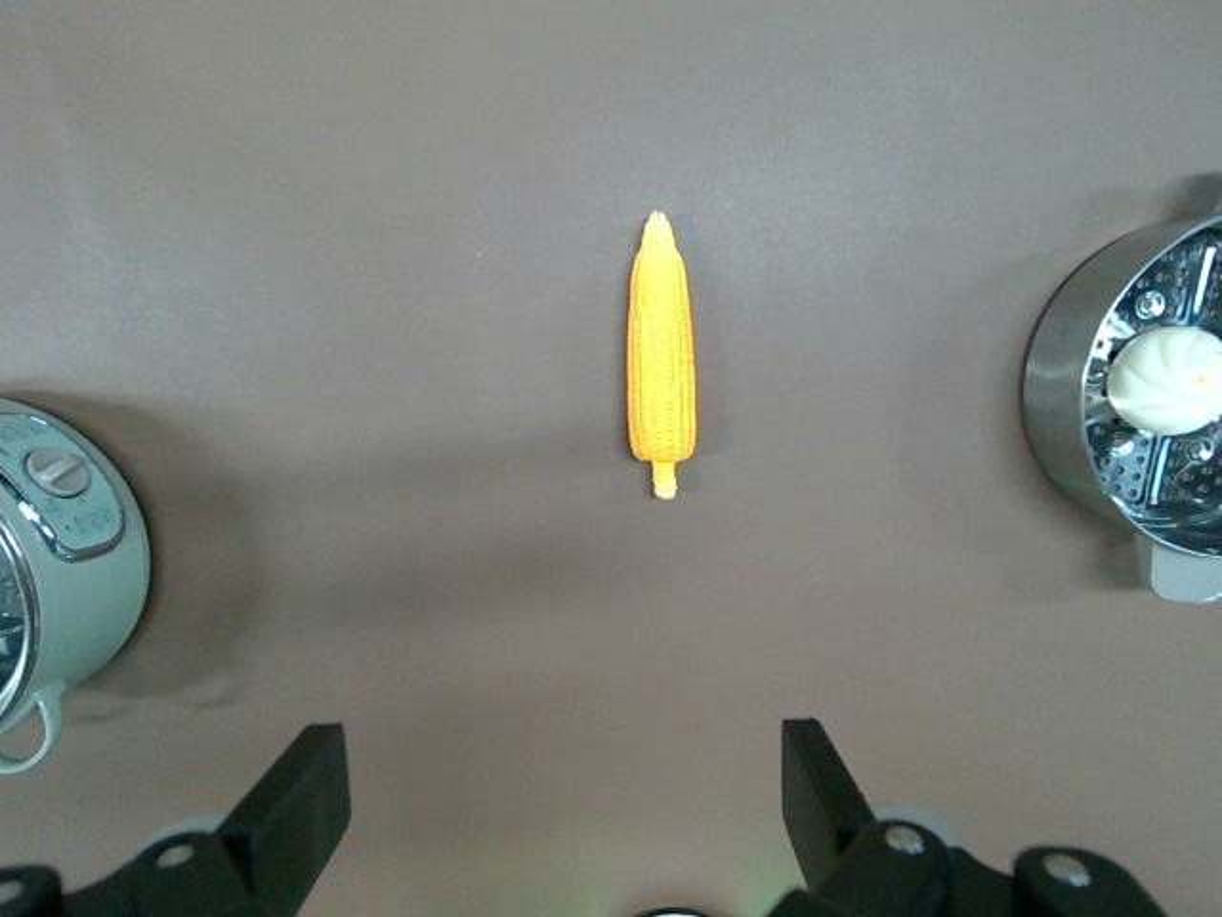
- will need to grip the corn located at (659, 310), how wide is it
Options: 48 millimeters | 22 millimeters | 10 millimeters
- 48 millimeters
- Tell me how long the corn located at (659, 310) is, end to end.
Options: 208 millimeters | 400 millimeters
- 208 millimeters
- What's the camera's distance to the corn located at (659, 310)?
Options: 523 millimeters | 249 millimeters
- 523 millimeters
